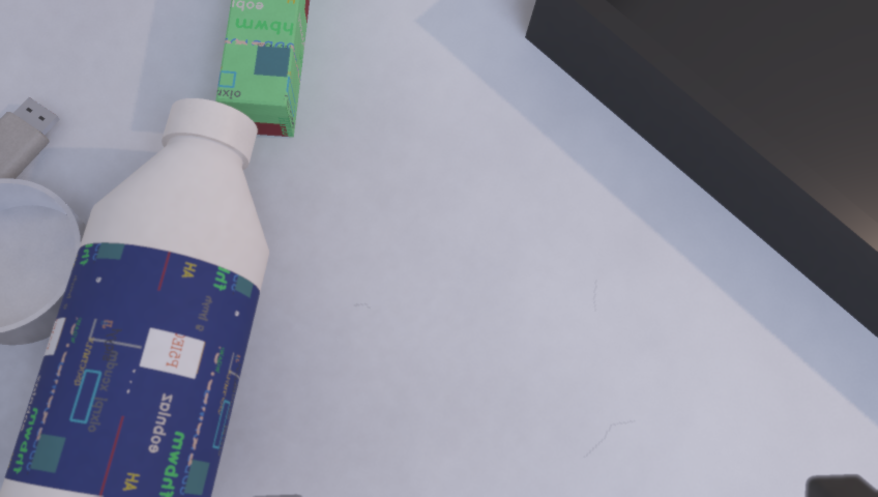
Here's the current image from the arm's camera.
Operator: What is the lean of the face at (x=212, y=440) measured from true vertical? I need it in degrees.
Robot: 15°
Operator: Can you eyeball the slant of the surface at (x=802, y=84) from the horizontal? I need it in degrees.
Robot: 0°
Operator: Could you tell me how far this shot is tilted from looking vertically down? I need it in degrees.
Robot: 19°
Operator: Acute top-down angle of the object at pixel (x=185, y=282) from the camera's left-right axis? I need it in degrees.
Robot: 81°
